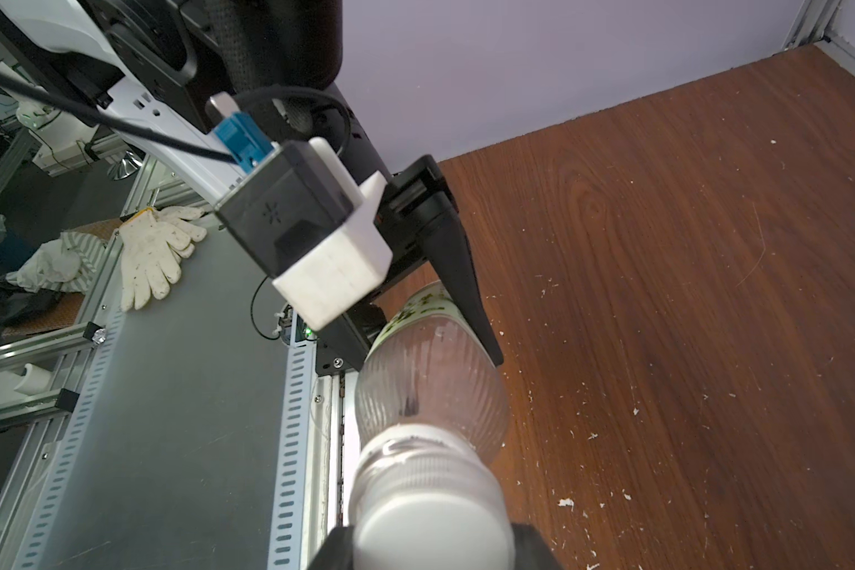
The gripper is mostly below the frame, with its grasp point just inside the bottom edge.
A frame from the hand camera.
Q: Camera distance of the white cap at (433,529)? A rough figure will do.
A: 8 centimetres
